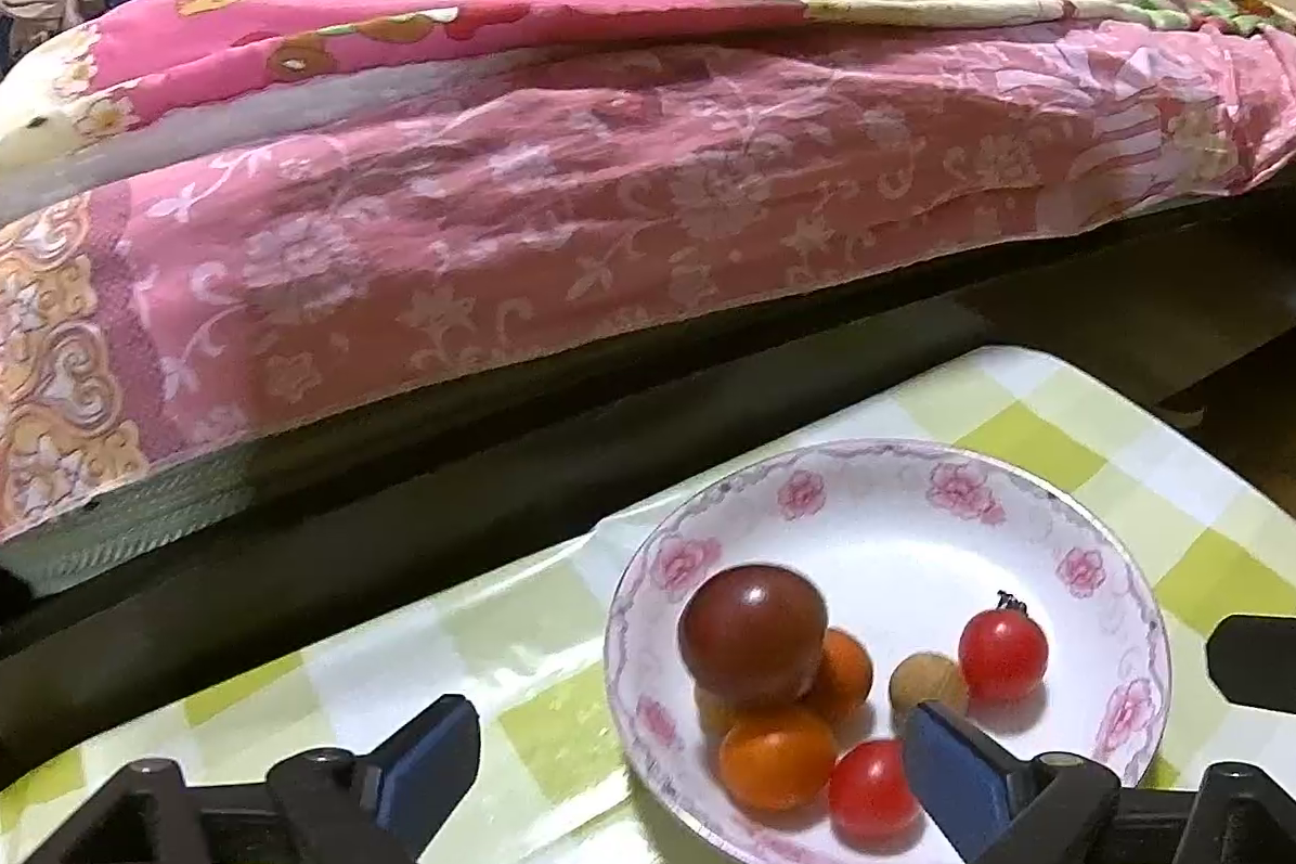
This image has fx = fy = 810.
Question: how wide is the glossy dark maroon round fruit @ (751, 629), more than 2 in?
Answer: Nope.

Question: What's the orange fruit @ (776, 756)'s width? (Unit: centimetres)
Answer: 3.3

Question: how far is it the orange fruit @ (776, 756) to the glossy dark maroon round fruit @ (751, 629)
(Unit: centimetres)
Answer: 3.6

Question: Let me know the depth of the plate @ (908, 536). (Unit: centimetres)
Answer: 29.9

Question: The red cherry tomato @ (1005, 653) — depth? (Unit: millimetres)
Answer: 232

